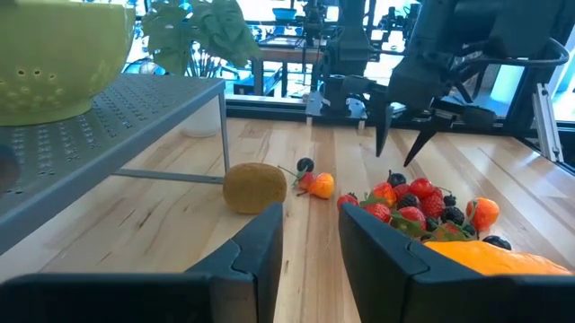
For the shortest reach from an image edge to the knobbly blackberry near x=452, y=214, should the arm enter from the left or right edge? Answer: right
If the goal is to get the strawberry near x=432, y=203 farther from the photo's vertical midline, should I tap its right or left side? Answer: left
